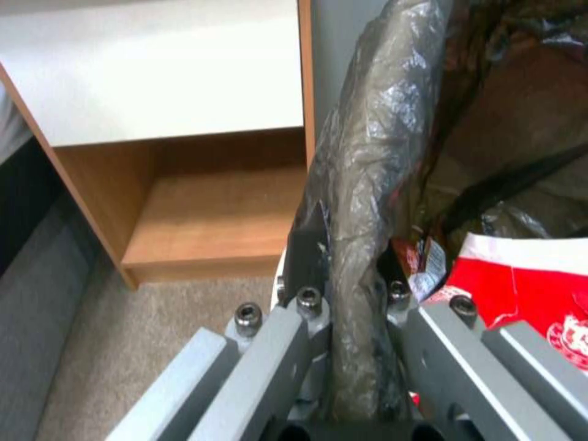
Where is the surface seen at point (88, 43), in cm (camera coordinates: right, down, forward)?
(-21.9, -14.4, 31.3)

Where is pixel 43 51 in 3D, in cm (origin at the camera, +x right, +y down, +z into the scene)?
(-26.5, -13.6, 31.0)

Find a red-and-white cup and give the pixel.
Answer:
(527, 287)

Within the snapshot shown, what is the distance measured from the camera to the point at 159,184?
1.899 feet

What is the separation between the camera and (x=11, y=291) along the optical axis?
1.256 feet

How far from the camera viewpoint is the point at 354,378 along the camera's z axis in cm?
8.4

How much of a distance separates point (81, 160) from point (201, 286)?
0.235 m

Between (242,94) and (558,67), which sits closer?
(558,67)

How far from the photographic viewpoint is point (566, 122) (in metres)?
0.181

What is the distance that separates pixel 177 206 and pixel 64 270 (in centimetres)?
19.1

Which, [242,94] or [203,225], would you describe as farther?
[203,225]

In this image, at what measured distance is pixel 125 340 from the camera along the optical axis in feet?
1.584

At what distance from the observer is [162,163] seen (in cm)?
61.2

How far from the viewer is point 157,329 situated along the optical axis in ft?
1.615

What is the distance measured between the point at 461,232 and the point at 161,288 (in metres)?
0.484

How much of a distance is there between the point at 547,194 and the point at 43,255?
596mm

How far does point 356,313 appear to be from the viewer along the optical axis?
0.086 metres

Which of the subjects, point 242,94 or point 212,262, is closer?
point 242,94
